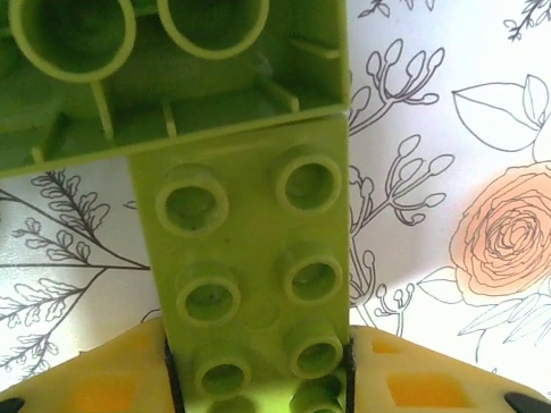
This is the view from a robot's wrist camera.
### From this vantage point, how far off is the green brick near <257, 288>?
7.3 cm

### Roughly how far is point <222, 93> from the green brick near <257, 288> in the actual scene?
3.2 cm

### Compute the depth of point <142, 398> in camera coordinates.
6.4 cm

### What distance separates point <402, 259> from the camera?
10.5 cm

